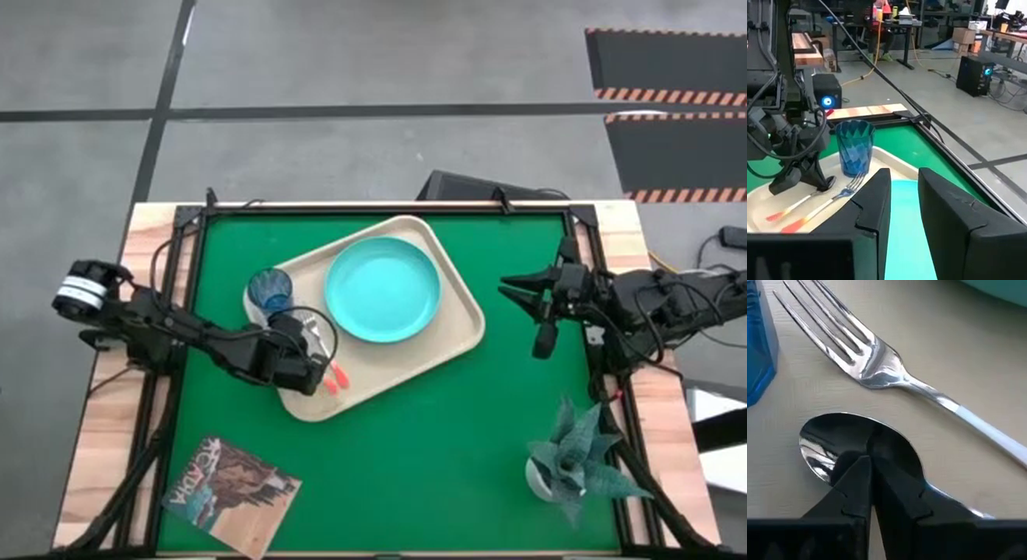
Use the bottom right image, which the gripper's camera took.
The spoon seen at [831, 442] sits 0.108m from the camera.
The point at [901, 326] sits 0.132m from the camera.
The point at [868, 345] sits 0.124m from the camera.
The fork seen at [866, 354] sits 0.123m from the camera.
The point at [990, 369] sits 0.133m from the camera.
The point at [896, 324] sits 0.132m from the camera.
